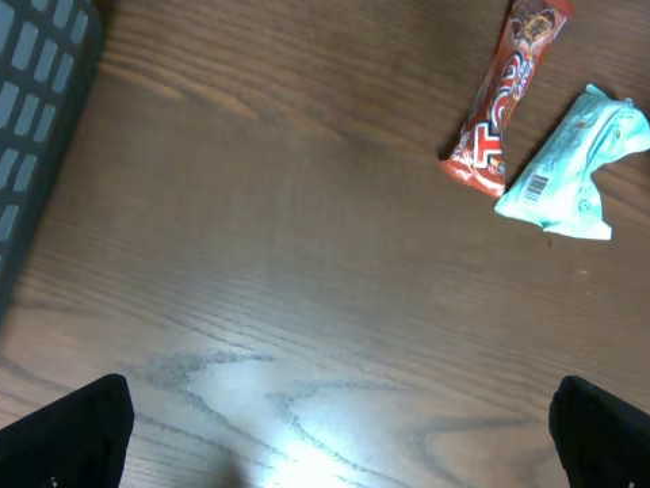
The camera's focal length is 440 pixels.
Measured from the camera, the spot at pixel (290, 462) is 36.1cm away.
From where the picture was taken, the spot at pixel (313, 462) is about 36.1cm away.
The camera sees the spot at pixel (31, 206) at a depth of 33.5cm.
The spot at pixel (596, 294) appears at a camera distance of 35.8cm.
